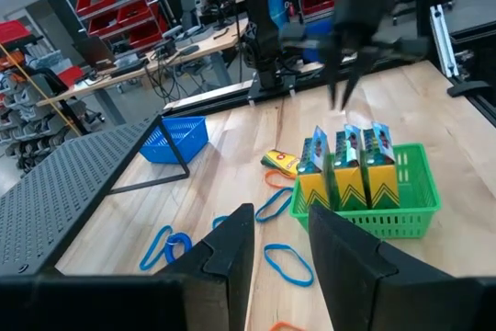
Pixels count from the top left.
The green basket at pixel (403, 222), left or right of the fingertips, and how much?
right: 141mm

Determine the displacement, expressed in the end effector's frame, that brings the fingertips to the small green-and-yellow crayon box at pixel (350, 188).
right: 89mm / down: 73mm / forward: 193mm

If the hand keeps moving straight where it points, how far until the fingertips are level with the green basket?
171mm

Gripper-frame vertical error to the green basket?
down: 100mm

